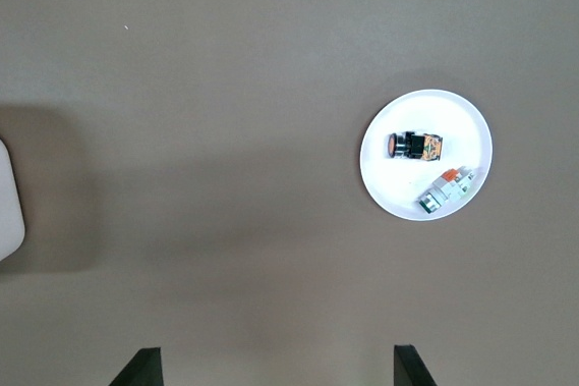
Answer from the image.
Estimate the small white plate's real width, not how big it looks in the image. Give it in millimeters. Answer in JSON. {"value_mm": 186}
